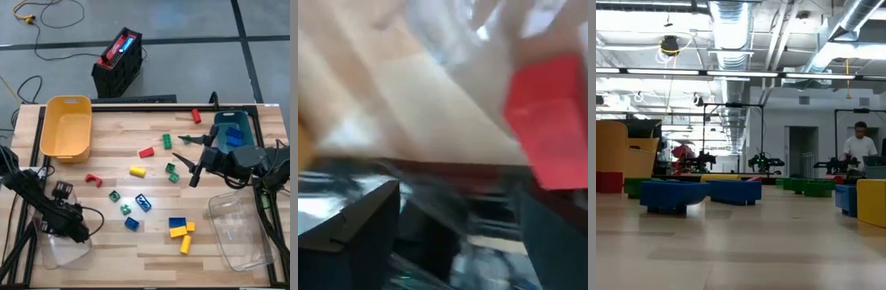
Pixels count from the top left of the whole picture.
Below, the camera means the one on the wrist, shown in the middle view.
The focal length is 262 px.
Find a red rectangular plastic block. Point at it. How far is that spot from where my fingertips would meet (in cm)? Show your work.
Where the fingertips would meet: pixel (458, 193), depth: about 11.0 cm
Red rectangular plastic block: pixel (553, 121), depth: about 11.2 cm
Ahead = object depth - fingertip depth = 11.2 - 11.0 = 0.2 cm
Right of the fingertips: about 4.2 cm
Down from the fingertips: about -3.0 cm
Distance = sqrt(ahead^2 + right^2 + down^2) = sqrt(0.2^2 + 4.2^2 + (-3.0)^2) = 5.2 cm
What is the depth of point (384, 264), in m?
0.084
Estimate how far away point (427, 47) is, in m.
0.143
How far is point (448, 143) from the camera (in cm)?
20.7
